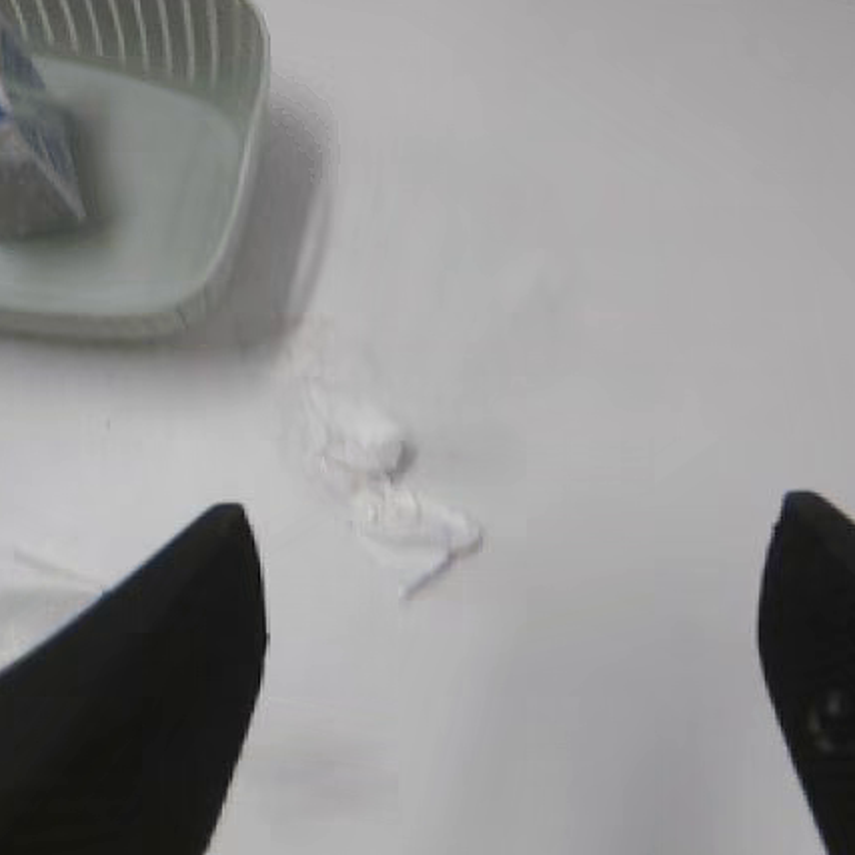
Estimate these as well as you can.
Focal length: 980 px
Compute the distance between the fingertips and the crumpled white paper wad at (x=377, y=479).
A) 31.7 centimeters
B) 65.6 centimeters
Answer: A)
